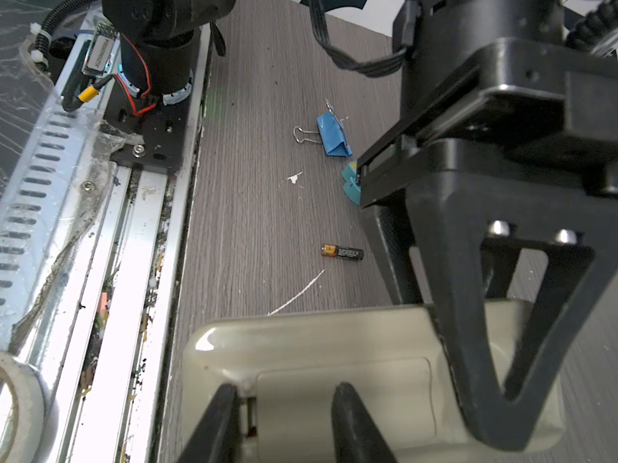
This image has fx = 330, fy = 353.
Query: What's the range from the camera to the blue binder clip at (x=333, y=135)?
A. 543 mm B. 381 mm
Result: B. 381 mm
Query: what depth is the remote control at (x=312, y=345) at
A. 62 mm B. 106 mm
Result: B. 106 mm
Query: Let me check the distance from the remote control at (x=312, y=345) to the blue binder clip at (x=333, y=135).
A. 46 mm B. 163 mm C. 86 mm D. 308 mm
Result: D. 308 mm
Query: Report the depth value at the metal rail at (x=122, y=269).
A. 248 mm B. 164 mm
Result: A. 248 mm
